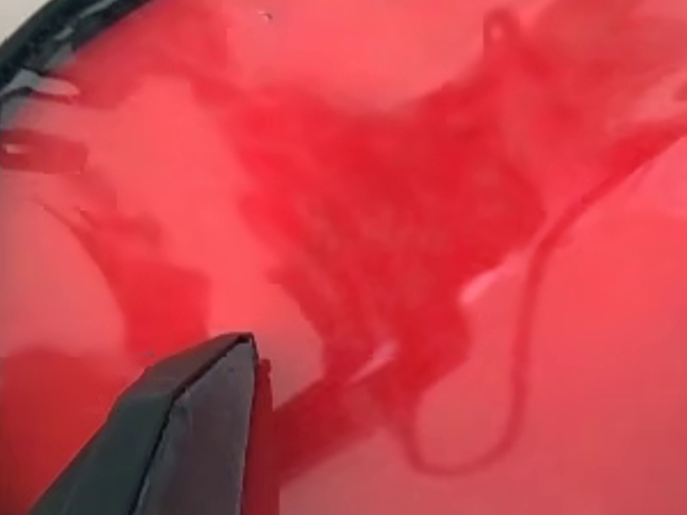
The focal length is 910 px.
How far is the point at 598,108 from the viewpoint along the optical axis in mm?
150

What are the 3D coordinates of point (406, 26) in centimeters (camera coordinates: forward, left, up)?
(16.4, -1.2, 4.1)

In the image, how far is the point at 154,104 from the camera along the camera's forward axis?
0.161 m

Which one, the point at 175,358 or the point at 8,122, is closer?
the point at 175,358

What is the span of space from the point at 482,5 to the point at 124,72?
2.50 inches

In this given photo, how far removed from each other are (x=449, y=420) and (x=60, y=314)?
6.0cm

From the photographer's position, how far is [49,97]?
0.533 feet

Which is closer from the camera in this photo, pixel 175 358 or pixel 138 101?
pixel 175 358

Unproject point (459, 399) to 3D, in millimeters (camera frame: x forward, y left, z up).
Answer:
(129, -17, -21)

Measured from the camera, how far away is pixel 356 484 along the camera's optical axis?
12.5 centimetres

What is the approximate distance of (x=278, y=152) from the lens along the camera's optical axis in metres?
0.153

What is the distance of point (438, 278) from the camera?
0.449ft

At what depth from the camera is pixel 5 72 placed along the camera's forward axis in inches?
6.55

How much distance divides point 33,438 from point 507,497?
6.7 centimetres

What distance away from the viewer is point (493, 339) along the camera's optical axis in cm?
13.2

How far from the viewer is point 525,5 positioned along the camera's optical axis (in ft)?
0.527

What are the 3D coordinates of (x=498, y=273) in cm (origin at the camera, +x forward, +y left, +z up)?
(13.6, -2.4, -0.3)

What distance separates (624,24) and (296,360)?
0.268 ft

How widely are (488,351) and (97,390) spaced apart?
0.057 m
